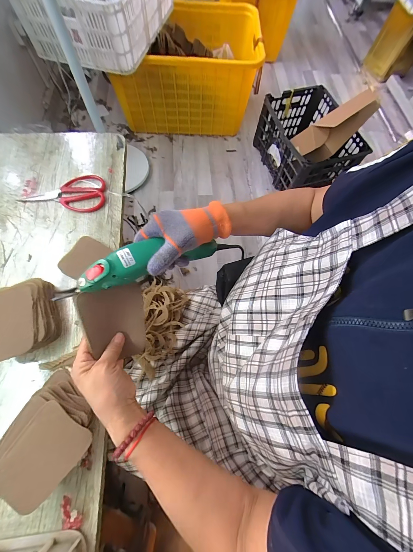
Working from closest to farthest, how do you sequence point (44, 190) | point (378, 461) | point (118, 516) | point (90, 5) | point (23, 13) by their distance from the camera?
point (378, 461) → point (44, 190) → point (118, 516) → point (90, 5) → point (23, 13)

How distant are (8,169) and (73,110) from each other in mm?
1175

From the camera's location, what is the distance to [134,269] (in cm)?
29.7

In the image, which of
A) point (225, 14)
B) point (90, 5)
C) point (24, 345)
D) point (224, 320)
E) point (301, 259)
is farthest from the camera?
point (225, 14)

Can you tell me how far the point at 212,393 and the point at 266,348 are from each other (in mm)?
245

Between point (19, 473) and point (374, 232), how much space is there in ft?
1.64

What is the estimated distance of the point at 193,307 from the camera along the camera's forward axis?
0.50m

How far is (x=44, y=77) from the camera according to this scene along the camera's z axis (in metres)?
1.37

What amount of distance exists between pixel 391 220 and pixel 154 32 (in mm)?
1409

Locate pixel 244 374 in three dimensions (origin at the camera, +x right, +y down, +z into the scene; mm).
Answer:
(40, 104, 243)

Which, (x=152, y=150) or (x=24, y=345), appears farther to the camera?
(x=152, y=150)

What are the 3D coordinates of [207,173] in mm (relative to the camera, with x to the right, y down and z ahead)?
(7, -580, 1306)

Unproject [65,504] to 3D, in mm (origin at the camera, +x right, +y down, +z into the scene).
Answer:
(-206, 332, 335)

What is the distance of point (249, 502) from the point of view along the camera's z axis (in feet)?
0.86

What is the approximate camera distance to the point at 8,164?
0.57 m

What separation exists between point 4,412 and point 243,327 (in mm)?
419

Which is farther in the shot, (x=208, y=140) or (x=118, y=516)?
(x=208, y=140)

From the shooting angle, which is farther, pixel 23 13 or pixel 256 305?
pixel 23 13

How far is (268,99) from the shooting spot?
1117 mm

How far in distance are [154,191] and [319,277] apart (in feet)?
3.90

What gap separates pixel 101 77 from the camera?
5.169 feet

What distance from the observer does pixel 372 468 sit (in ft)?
0.43

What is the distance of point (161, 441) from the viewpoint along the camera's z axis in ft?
0.93
